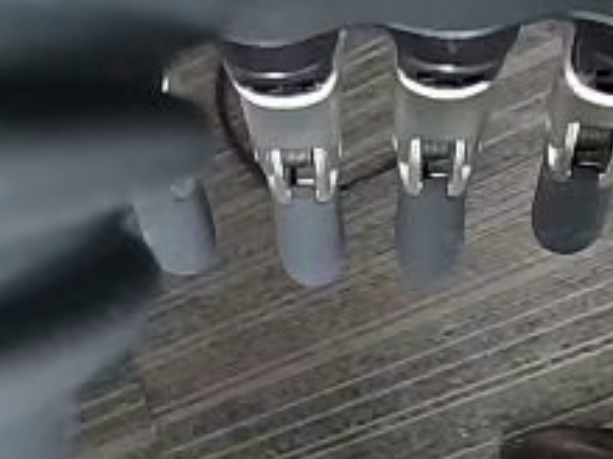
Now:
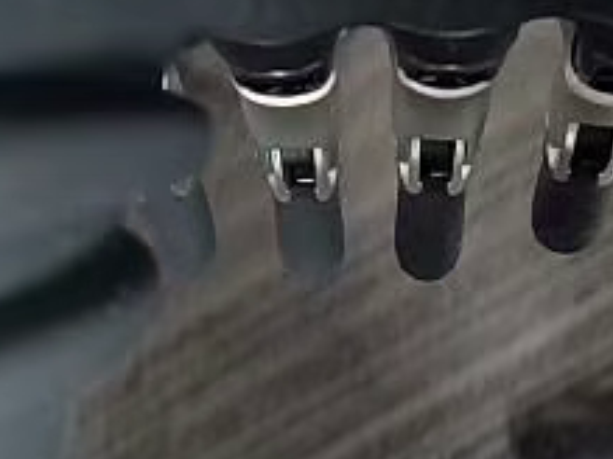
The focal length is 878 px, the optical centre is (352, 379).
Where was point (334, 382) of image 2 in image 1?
out of view
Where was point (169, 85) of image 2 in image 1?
on the gripper
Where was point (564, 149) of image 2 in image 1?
on the gripper
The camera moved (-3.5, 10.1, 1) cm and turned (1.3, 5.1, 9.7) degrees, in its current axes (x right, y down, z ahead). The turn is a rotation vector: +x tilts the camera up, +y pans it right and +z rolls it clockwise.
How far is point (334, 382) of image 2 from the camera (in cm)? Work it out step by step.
In image 1: out of view, so can't triangulate
Depth ≈ 59.4 cm
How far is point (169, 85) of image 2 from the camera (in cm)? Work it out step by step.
In image 1: it moves with the camera, so can't triangulate
Depth ≈ 6.3 cm
